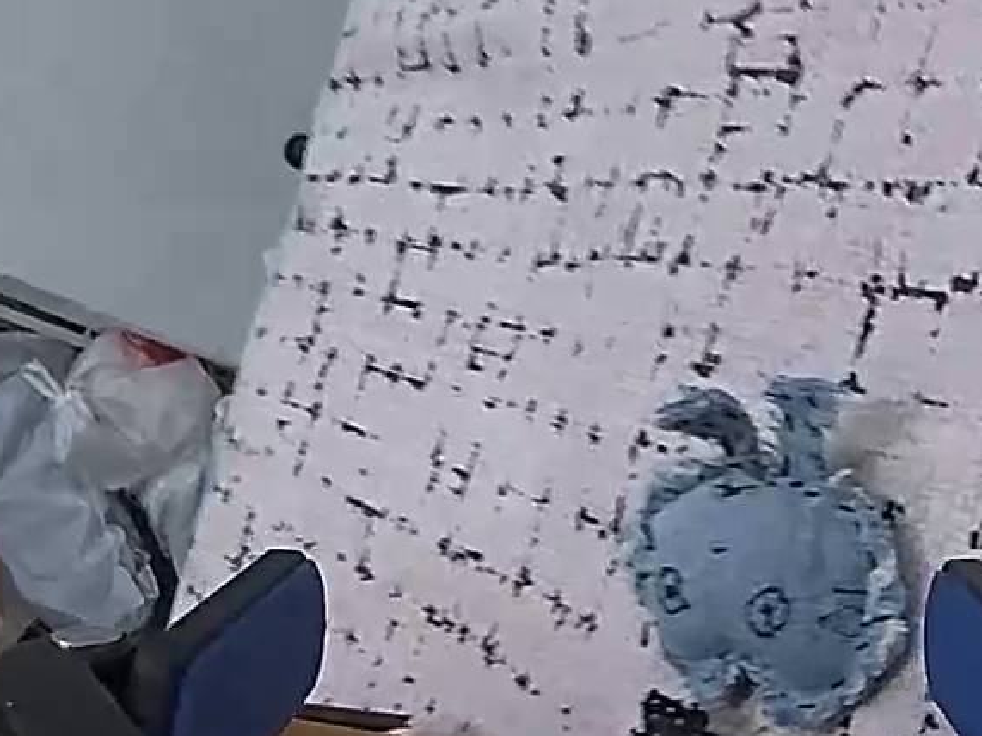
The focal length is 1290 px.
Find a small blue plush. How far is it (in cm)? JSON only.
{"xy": [767, 578], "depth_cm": 22.5}
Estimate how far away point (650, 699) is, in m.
0.250
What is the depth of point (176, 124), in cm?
137.7
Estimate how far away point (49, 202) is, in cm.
128.9
